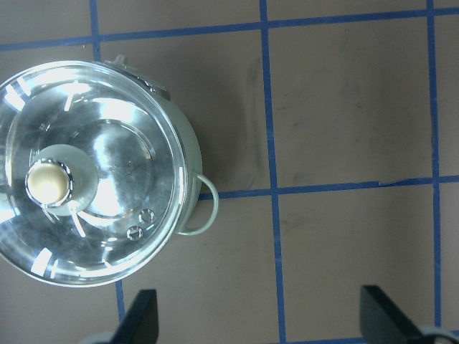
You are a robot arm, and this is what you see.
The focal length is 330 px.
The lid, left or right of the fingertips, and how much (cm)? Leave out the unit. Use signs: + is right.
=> -14.9
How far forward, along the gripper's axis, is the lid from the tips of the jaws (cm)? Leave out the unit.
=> 17.4
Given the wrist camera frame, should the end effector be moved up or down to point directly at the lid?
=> up
